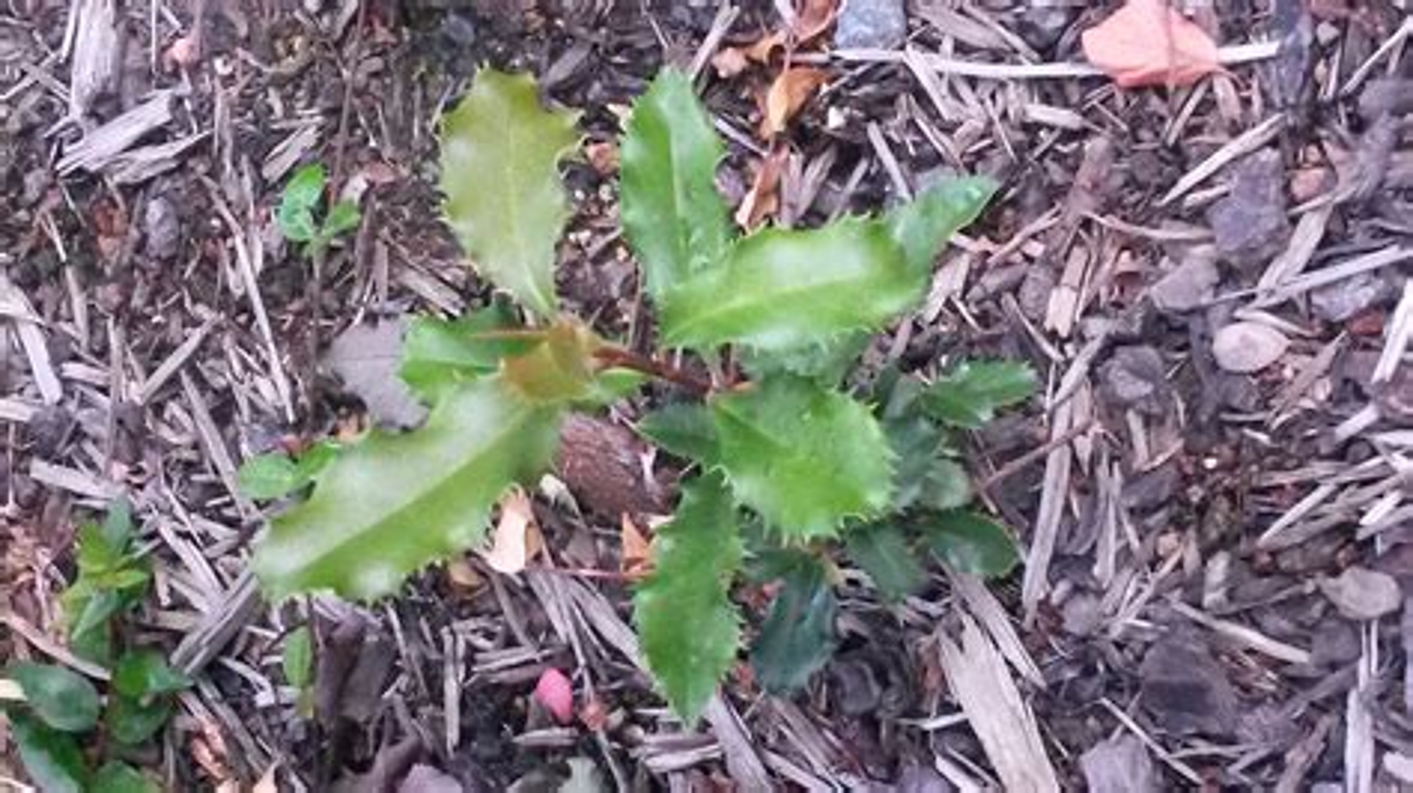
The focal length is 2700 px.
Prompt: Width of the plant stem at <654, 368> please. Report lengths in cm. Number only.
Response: 0.3

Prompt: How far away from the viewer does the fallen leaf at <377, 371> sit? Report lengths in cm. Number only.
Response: 51.9

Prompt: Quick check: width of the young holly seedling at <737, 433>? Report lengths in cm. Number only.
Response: 9.8

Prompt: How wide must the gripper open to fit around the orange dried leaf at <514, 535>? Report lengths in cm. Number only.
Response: 1.0

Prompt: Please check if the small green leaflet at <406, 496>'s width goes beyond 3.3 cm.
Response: No.

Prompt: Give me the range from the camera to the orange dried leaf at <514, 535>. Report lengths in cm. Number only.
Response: 50.5

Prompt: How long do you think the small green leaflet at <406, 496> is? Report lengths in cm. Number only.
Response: 5.0

